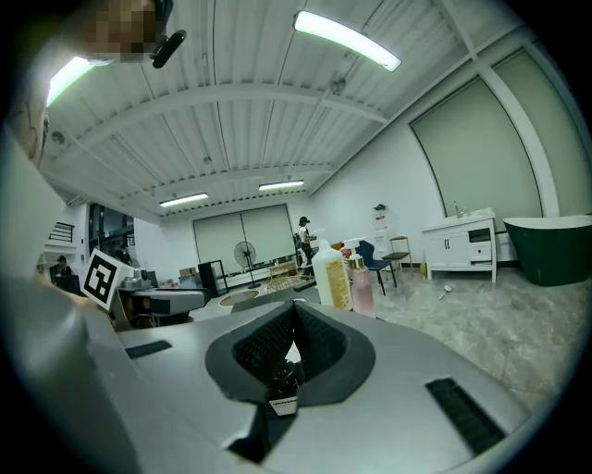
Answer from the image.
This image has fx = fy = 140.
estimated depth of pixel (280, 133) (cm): 216
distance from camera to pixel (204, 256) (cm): 414
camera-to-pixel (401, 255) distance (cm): 188
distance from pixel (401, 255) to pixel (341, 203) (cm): 235
